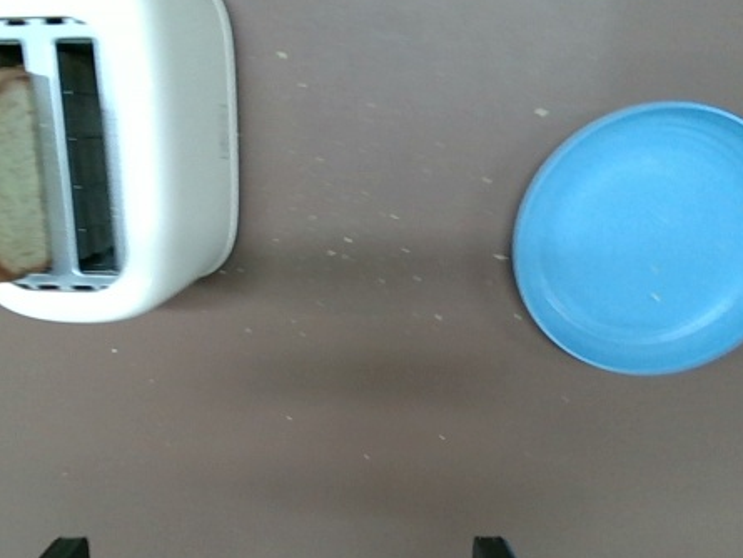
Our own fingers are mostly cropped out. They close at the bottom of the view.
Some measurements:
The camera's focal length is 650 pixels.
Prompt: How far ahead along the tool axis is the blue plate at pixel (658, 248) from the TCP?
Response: Approximately 0.326 m.

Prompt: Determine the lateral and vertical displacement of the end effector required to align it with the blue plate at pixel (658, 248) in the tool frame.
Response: The gripper should go 0.260 m right and 0.078 m up.

